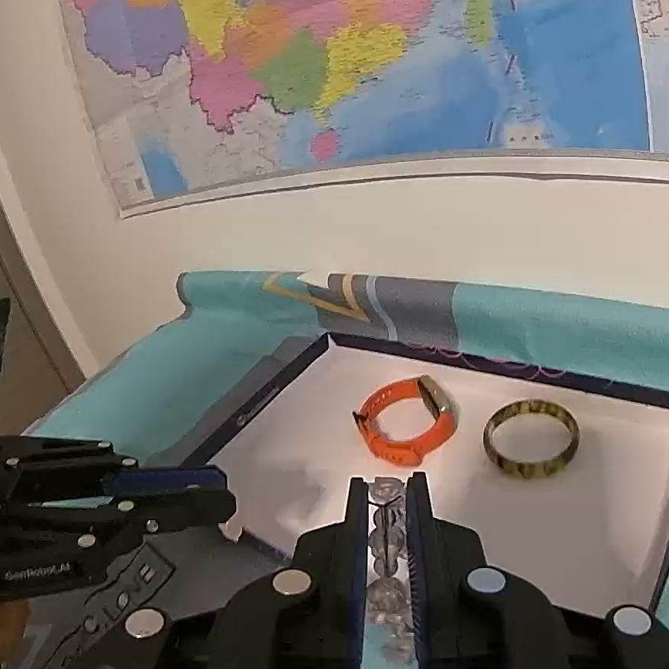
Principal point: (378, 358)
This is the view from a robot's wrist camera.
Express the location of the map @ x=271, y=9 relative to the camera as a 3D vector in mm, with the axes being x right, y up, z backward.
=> (-102, 332, -327)
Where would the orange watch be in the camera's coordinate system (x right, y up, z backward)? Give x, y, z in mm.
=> (10, -49, -294)
